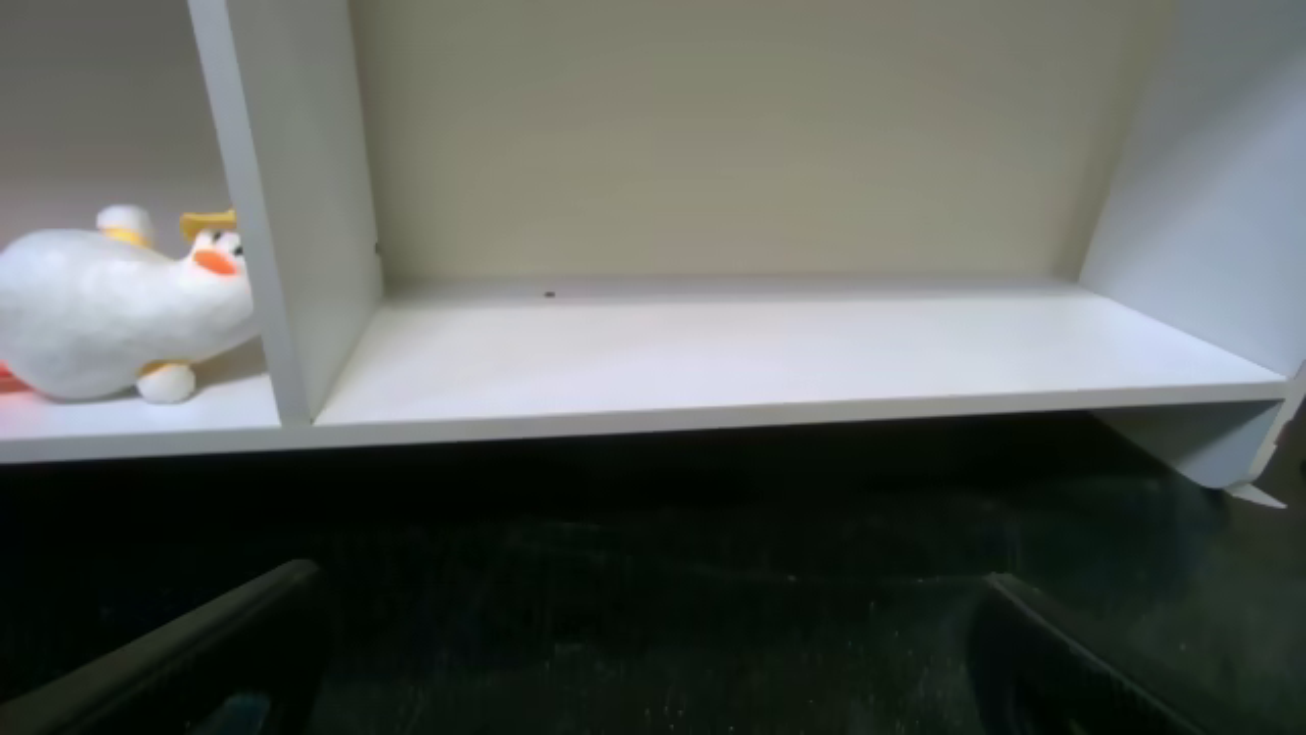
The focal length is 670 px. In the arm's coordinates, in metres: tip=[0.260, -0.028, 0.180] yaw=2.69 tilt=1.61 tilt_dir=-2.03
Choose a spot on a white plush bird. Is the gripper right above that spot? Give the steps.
White plush bird: at (113, 307)
Where the gripper would land: below the picture
Error right in the picture ≈ -0.232 m
Error up in the picture ≈ 0.187 m
Picture right, in the arm's axes = (cos(yaw), sin(yaw)) = (cos(2.69), sin(2.69)) = (-0.900, 0.436)
Picture up, in the arm's axes = (-sin(yaw), cos(yaw)) = (-0.436, -0.900)
Move = error right · picture right + error up · picture up = -0.232 · (-0.900, 0.436) + 0.187 · (-0.436, -0.900) = (0.127, -0.269) m
New position = tip + move = (0.260, -0.028) + (0.127, -0.269) = (0.387, -0.297) m
Distance to move = √(0.127² + (-0.269)²) = 0.297 m
Lined up (within 0.02 m)? 0.297 ≥ 0.02, so no
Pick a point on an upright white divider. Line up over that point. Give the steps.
Upright white divider: at (286, 205)
Where the gripper would land: below the picture
Error right in the picture ≈ -0.156 m
Error up in the picture ≈ 0.203 m
Picture right, in the arm's axes = (cos(yaw), sin(yaw)) = (cos(2.69), sin(2.69)) = (-0.900, 0.436)
Picture up, in the arm's axes = (-sin(yaw), cos(yaw)) = (-0.436, -0.900)
Move = error right · picture right + error up · picture up = -0.156 · (-0.900, 0.436) + 0.203 · (-0.436, -0.900) = (0.052, -0.251) m
New position = tip + move = (0.260, -0.028) + (0.052, -0.251) = (0.312, -0.279) m
Distance to move = √(0.052² + (-0.251)²) = 0.256 m
Already lined up (within 0.02 m)? 0.256 ≥ 0.02, so no
